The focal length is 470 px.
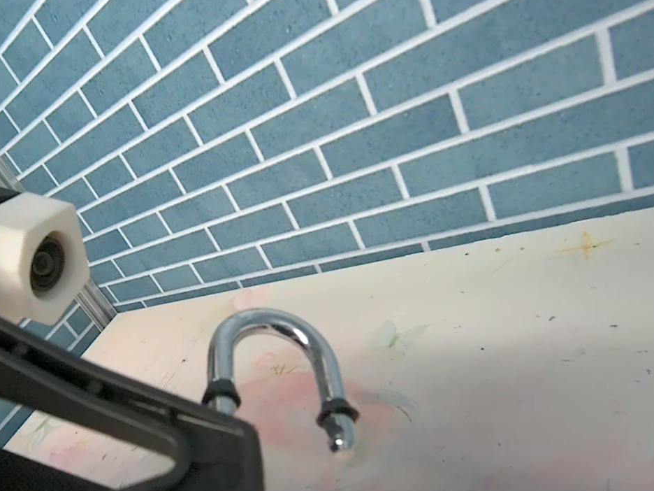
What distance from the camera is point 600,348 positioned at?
0.328 meters

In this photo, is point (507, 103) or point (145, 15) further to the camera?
point (145, 15)

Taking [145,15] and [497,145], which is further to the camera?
[145,15]

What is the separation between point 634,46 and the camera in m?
0.379

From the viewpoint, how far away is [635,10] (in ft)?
1.208

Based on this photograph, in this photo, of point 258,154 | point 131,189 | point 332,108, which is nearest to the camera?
point 332,108

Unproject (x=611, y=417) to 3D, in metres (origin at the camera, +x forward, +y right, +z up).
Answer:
(0.287, 0.148, -0.089)

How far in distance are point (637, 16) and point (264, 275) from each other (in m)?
0.394

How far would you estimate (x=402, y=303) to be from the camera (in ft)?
1.452

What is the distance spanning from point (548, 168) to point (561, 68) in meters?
0.072

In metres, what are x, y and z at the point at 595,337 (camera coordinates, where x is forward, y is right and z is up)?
(0.336, 0.161, -0.057)

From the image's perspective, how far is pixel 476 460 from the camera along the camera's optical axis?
29.1cm

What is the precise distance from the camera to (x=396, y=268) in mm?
492

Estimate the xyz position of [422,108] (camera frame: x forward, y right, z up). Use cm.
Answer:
(43.7, 7.2, 10.2)

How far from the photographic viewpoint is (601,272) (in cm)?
38.2

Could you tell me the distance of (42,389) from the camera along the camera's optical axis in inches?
2.84

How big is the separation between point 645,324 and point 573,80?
0.545 feet

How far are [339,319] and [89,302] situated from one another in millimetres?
508

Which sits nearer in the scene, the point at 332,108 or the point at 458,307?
the point at 458,307

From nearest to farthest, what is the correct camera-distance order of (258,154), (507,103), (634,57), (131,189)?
1. (634,57)
2. (507,103)
3. (258,154)
4. (131,189)

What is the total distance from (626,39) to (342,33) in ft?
0.612

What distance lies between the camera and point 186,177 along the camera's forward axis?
1.833ft

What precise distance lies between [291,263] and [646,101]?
33.1 centimetres
